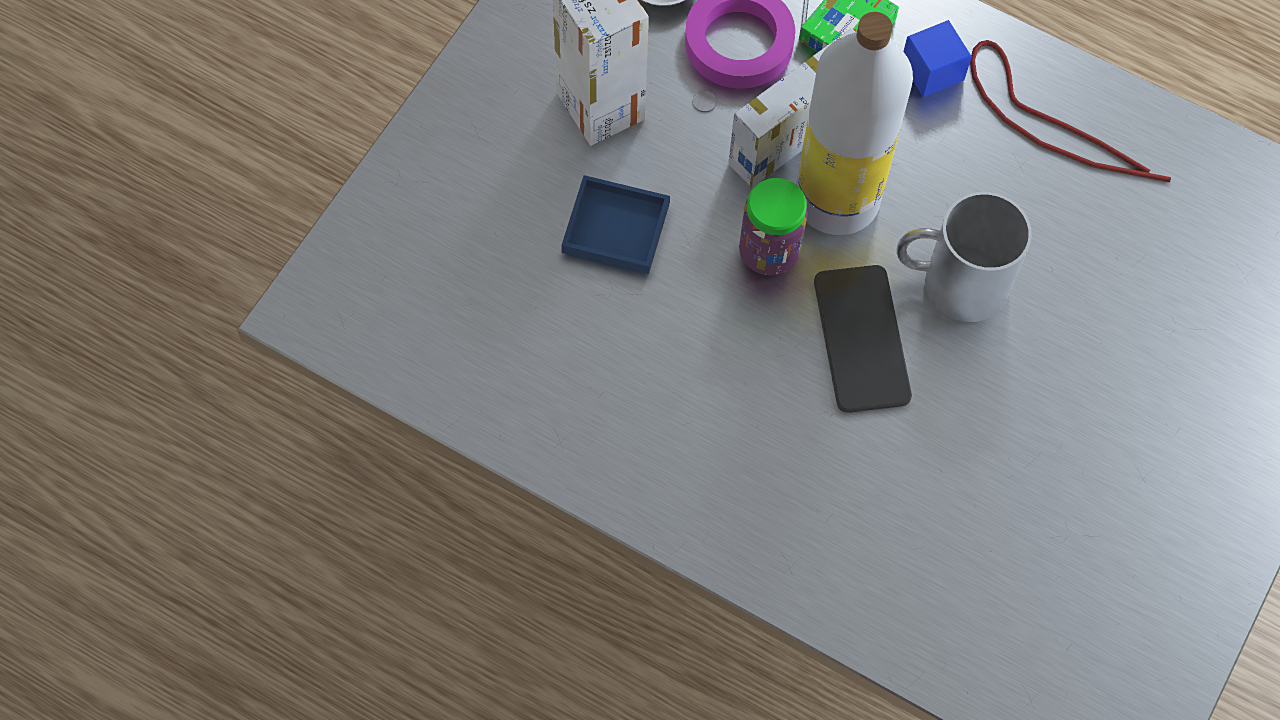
The estimated depth of the coin @ (704, 101) from the camera is 207 centimeters.
Pixel (1078, 317) has a depth from the camera of 198 centimeters.
The distance from the camera to the mug @ (979, 242) is 199 centimeters.
The distance between the lens and the tray @ (615, 224) is 201 centimeters.
Measured from the camera, pixel (460, 73) is 209 centimeters away.
In this image, the depth of pixel (1066, 124) is roughly 207 centimeters.
